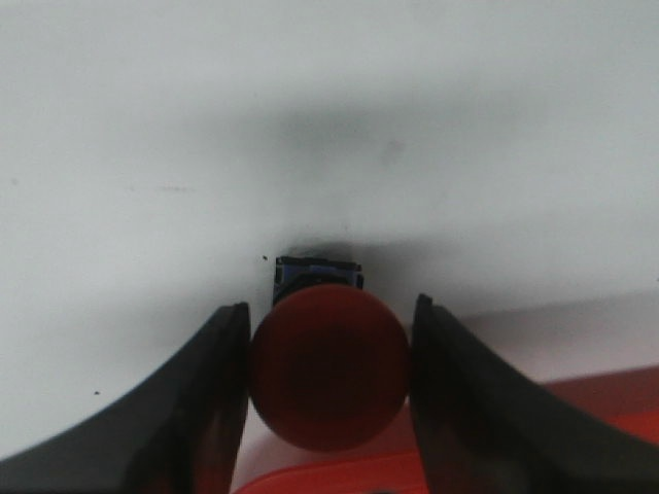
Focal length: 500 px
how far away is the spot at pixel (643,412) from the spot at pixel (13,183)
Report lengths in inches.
9.2 inches
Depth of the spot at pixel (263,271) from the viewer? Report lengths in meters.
0.192 meters
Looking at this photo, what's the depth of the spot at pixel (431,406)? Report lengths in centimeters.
10.4 centimeters
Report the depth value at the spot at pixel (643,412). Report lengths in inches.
6.7 inches
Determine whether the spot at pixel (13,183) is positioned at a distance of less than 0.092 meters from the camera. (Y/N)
N
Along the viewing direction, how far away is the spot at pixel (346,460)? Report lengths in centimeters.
16.7 centimeters
